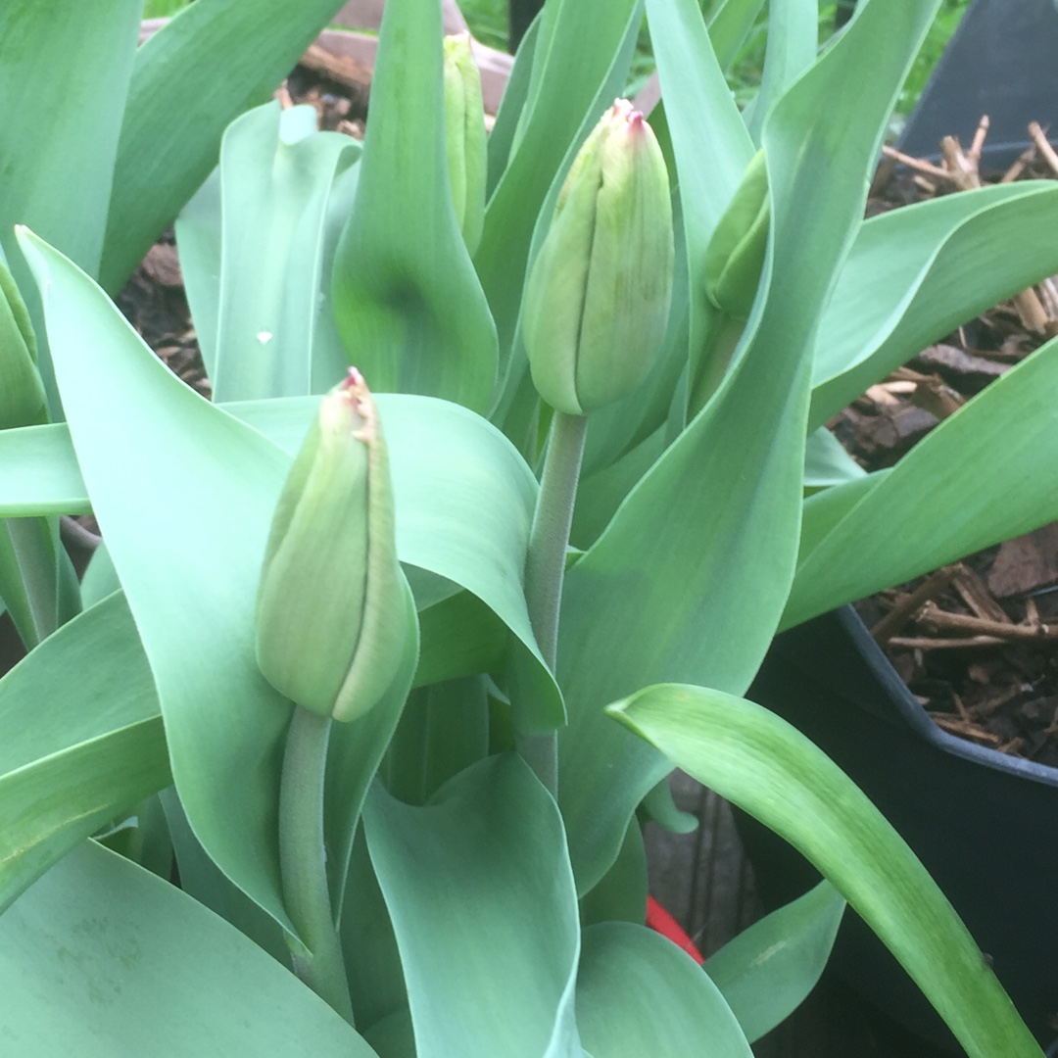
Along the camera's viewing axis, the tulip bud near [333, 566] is 27 centimeters out.
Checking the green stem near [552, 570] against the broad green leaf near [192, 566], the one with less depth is the broad green leaf.
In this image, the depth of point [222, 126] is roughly 46 centimeters.
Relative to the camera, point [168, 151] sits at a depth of 46 centimeters.
